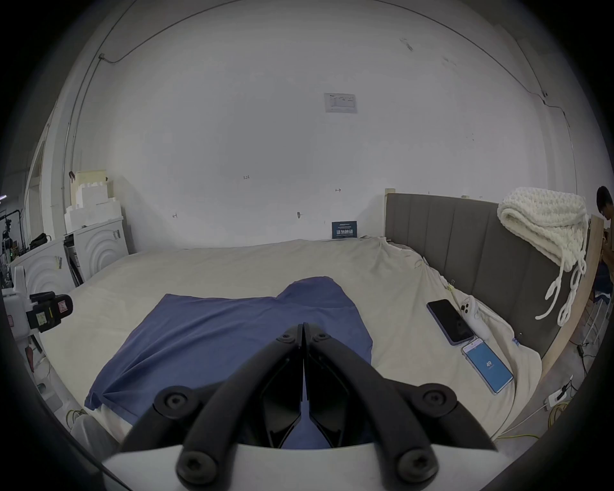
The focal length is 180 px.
<question>In this picture, how far from the camera is the surface at (x=433, y=128)?</question>
<answer>1.028m</answer>
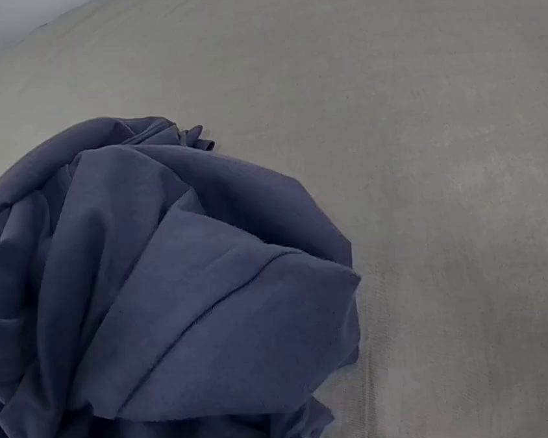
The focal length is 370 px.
<question>In this picture, how far from the camera is the surface at (x=343, y=170)?</question>
<answer>0.201m</answer>
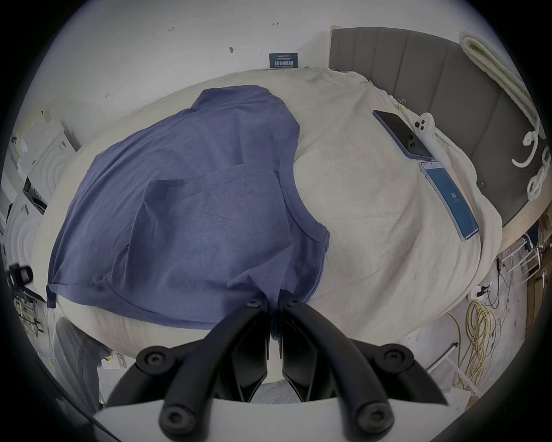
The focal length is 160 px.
<question>In this picture, how far from the camera is the surface at (x=369, y=153)?</question>
<answer>0.214m</answer>
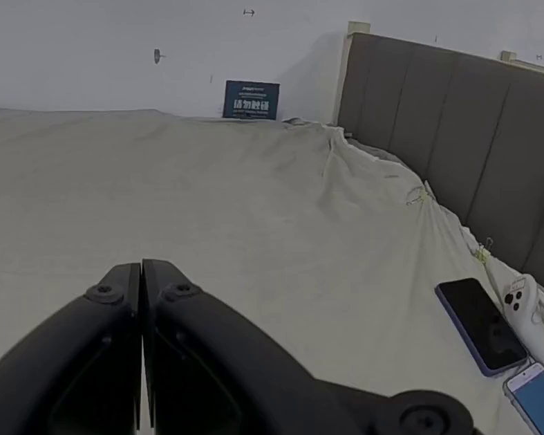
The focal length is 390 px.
<question>In this picture, how far from the camera is the surface at (x=62, y=1)?</question>
<answer>0.881m</answer>
